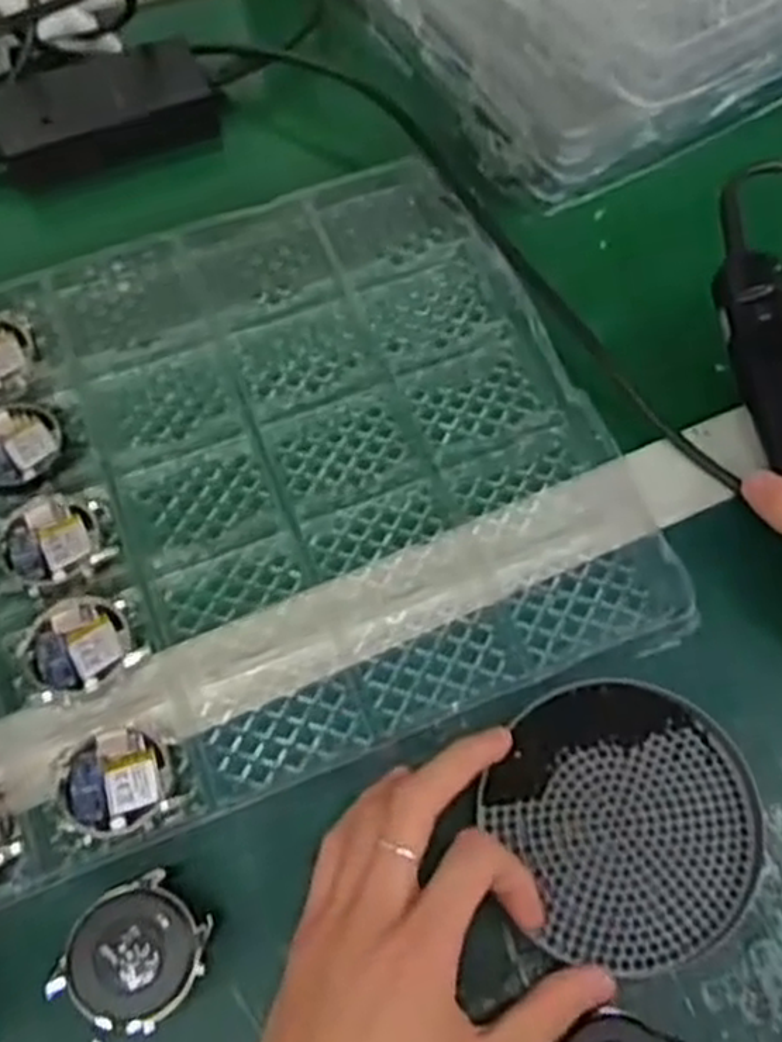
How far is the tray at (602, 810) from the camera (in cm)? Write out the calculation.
Opposite edges: (622, 679), (622, 979)
Physical span ≈ 12.3 cm
Span in pixels = 979 − 679 = 300 px
Focal length ≈ 990 px
Distance from the camera = focal length × physical span / span in pixels = 990 × 12.3 / 300 = 40.6 cm
